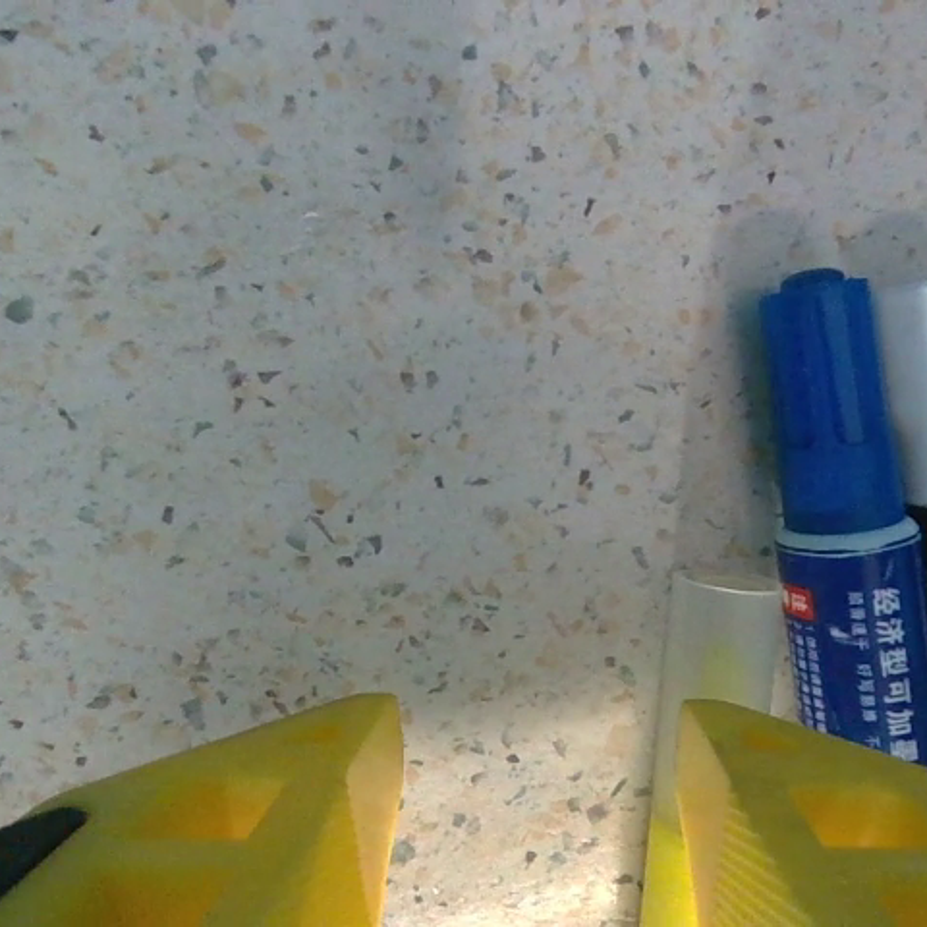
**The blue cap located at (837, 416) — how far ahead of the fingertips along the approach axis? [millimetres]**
Approximately 23 millimetres

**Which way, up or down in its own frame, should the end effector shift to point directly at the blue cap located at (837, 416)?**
Up

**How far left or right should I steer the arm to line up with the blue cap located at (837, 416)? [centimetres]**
Right 3.8 centimetres

